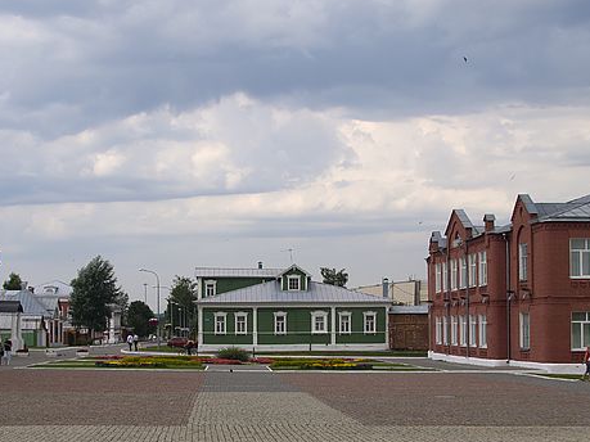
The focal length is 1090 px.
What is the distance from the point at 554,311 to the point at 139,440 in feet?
112

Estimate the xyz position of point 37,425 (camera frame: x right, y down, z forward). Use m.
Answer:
(-4.57, 3.64, 19.15)

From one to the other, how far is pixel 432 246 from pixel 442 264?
9.22 ft

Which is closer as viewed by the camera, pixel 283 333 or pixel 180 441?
pixel 180 441

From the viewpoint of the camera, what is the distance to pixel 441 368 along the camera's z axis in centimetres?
5157

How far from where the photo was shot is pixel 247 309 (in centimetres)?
7801

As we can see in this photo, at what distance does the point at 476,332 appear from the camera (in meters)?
58.2

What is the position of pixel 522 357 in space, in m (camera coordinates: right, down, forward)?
(10.64, 6.41, 51.46)

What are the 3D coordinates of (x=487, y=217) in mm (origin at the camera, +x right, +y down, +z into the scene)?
(9685, -149, 55490)

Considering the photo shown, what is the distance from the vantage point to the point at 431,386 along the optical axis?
34.9m

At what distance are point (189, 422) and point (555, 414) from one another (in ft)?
26.3

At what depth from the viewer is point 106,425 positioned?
19280mm

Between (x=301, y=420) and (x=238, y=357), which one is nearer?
(x=301, y=420)

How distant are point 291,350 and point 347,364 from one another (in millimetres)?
28156

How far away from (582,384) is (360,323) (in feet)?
139

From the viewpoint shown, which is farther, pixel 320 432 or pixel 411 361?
pixel 411 361

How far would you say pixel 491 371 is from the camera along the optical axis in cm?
4783

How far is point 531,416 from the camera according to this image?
22396 millimetres

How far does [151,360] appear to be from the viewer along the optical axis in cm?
5256

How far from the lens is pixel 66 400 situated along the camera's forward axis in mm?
26669

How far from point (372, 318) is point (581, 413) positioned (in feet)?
184

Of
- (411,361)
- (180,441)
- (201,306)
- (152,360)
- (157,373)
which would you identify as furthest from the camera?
(201,306)

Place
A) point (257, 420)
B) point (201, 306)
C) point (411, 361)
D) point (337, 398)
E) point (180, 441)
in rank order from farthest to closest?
point (201, 306), point (411, 361), point (337, 398), point (257, 420), point (180, 441)
